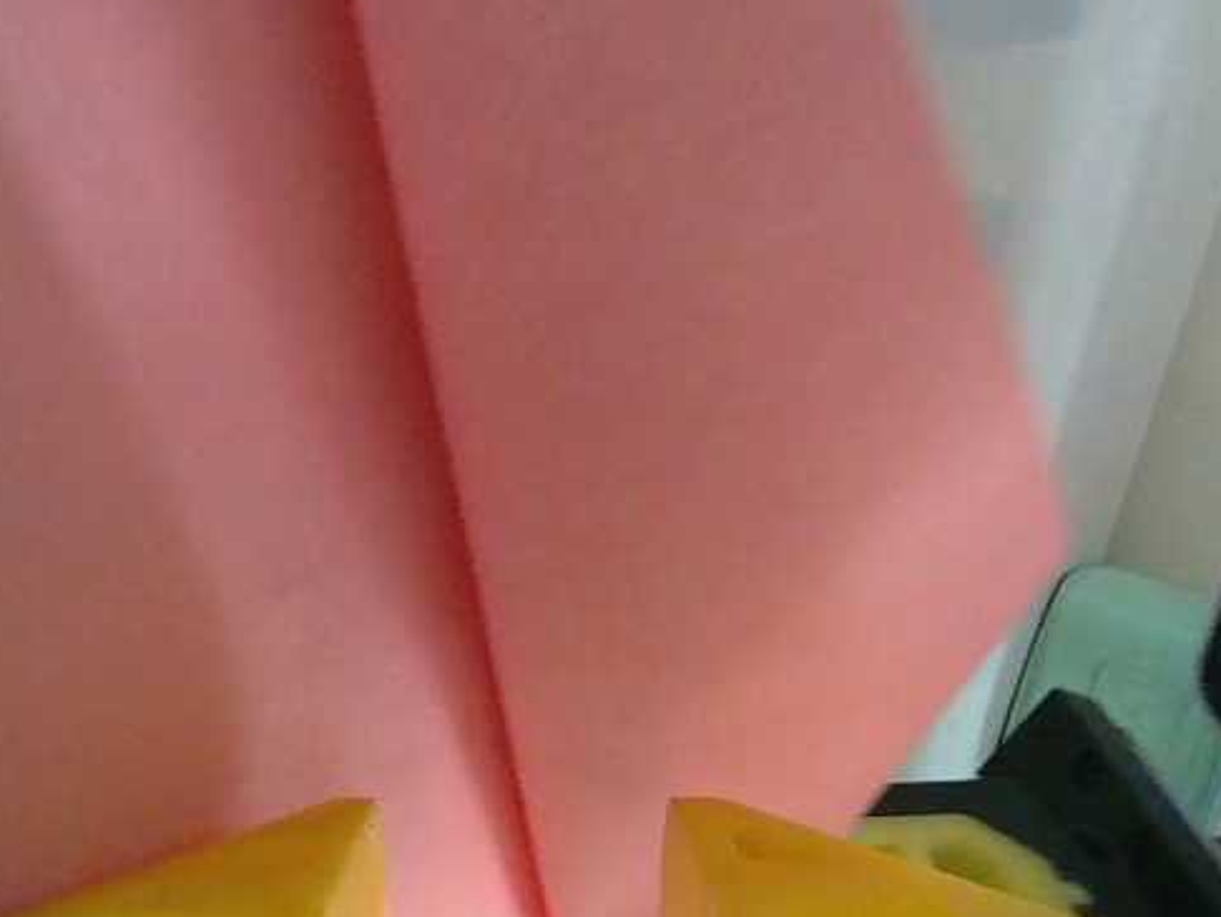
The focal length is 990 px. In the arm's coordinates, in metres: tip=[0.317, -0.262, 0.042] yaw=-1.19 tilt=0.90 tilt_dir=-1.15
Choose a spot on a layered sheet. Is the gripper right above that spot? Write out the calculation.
Layered sheet: at (144, 584)
Where the gripper would land: (353, 750)
Error right in the image ≈ -0.019 m
Error up in the image ≈ 0.029 m
Image right, in the arm's axes = (cos(yaw), sin(yaw)) = (cos(-1.19), sin(-1.19)) = (0.372, -0.928)
Image up, in the arm's axes = (-sin(yaw), cos(yaw)) = (0.928, 0.372)
Move = error right × image right + error up × image up = -0.019 × (0.372, -0.928) + 0.029 × (0.928, 0.372) = (0.020, 0.028) m
Goal = tip + move = (0.317, -0.262) + (0.020, 0.028) = (0.337, -0.234) m
Length of the move = √(0.020² + 0.028²) = 0.034 m
Lined up (within 0.02 m)? 0.034 ≥ 0.02, so no
